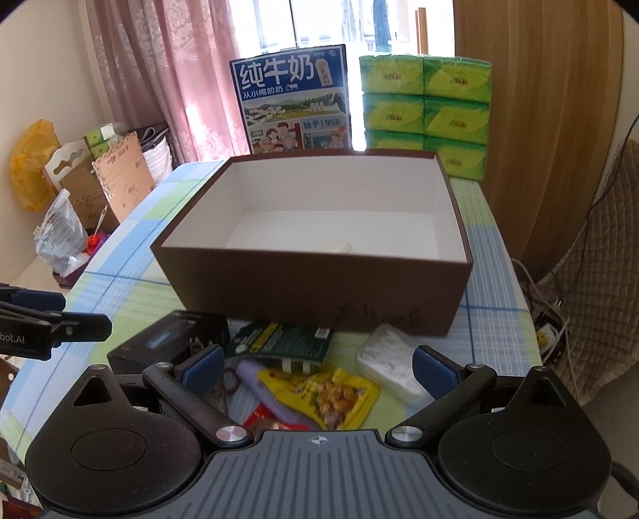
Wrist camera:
### Given 20 inches, is the dark green printed card pack near 284,339 nearer the camera than that? (Y/N)
Y

### Which is more close to camera, the lilac plastic tube near 252,376 or pixel 488,189?
lilac plastic tube near 252,376

### Camera distance of the yellow foil snack sachet near 332,395? (in inches)
10.3

### dist the dark green printed card pack near 284,339 to pixel 369,288? (in inches)
4.2

### What is the depth value of pixel 199,129? (in inches)
57.8

### Along the viewing direction, how far away is pixel 367,473? (in inches)
1.8

### Give an estimate of the distance between the lilac plastic tube near 252,376 and pixel 253,147. (in inches)
19.0

